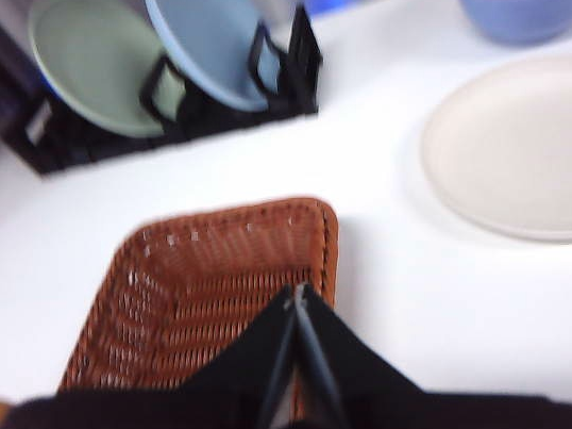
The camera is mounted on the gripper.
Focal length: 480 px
For this image, determine the depth of the flat cream plate seen at (x=533, y=147). [cm]
40.2
Need depth of pixel (x=2, y=36) from the camera. [cm]
76.3
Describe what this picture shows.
A gripper's dark fingers reach over a brown slotted basket on a white table, with a pale cream plate to the right and green and blue dishes standing in a black rack behind.
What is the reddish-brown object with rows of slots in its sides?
A plastic basket
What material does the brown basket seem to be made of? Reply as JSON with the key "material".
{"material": "plastic"}
How far from the camera would you say pixel (x=239, y=236) is? [cm]
39.5
